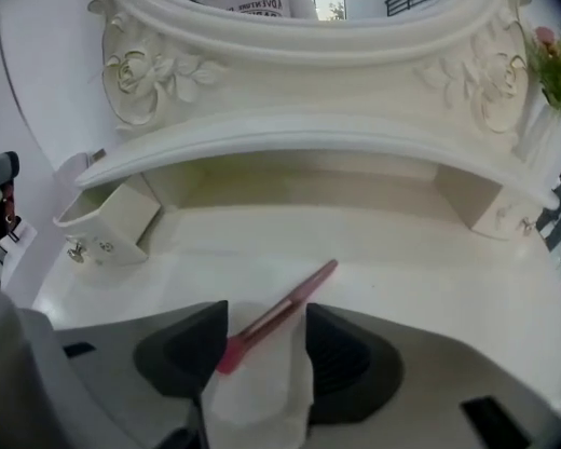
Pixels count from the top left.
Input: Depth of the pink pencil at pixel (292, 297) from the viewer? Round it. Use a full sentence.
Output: From the look of it, the pink pencil at pixel (292, 297) is 0.11 m from the camera.
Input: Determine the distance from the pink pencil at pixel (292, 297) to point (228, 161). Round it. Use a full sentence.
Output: From the pink pencil at pixel (292, 297) to point (228, 161) it is 0.20 m.
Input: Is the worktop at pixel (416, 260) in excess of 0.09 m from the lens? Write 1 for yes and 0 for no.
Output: 1
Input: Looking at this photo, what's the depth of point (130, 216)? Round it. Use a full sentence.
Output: The z-distance from the camera to point (130, 216) is 0.13 m.
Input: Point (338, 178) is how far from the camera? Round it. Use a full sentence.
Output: The camera sees point (338, 178) at a depth of 0.21 m.
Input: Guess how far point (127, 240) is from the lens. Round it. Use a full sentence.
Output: Relative to the camera, point (127, 240) sits at a depth of 0.12 m.
